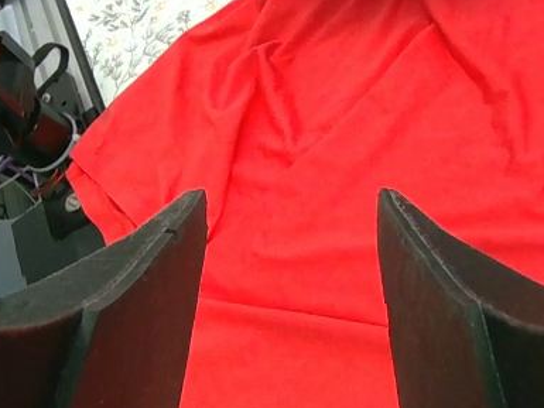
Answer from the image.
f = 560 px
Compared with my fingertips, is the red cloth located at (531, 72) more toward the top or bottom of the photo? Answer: The red cloth located at (531, 72) is nearer the top of the photo than the fingertips.
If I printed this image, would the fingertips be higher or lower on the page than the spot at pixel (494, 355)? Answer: In the image, the fingertips appear higher than the spot at pixel (494, 355).
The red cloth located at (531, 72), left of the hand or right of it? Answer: Aligning the TCP with the red cloth located at (531, 72) requires a shift to the right.
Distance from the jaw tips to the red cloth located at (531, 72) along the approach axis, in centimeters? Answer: The approach depth from the fingertips to the red cloth located at (531, 72) is about 21.6 cm.
